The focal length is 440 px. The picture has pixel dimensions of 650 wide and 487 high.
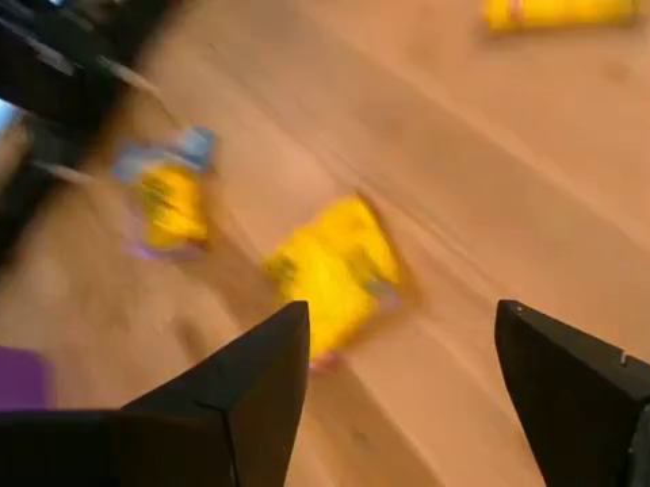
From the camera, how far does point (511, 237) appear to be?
19.7cm

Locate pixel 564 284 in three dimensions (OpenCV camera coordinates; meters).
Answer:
(0.103, 0.018, 0.180)

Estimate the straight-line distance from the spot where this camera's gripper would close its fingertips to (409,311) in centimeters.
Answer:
11.3

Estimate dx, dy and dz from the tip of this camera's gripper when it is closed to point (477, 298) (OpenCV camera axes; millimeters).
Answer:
(50, 7, 92)

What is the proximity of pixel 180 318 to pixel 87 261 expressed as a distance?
0.433 ft

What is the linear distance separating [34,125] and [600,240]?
471mm

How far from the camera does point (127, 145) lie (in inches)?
15.34

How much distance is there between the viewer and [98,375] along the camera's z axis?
346mm

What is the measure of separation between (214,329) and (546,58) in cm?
24.5

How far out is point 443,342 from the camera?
205mm

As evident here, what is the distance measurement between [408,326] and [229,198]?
0.515 ft

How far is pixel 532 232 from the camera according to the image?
19.2 cm

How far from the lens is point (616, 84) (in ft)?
0.60

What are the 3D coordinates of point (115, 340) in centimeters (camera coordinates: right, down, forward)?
(-15.5, 7.2, 34.4)

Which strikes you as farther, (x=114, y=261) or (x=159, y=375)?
(x=114, y=261)

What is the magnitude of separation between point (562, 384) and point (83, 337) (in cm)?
37.8

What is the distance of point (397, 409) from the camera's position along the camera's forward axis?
21.1cm

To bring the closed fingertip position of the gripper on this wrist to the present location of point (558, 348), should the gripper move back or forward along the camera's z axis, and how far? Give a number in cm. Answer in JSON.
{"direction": "back", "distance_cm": 3.3}

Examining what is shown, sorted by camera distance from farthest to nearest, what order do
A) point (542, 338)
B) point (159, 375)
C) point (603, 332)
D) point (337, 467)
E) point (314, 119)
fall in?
point (159, 375), point (314, 119), point (337, 467), point (603, 332), point (542, 338)

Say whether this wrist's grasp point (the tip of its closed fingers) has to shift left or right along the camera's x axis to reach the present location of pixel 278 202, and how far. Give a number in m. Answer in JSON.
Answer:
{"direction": "left", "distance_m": 0.050}

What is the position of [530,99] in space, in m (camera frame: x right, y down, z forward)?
(0.100, -0.070, 0.204)

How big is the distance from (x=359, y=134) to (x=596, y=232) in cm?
13.8

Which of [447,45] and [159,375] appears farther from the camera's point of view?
[159,375]

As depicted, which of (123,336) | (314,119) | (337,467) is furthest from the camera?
(123,336)

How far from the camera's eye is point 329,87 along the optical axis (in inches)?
10.92

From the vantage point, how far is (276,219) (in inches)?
10.97

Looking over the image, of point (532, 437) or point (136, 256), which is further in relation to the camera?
point (136, 256)
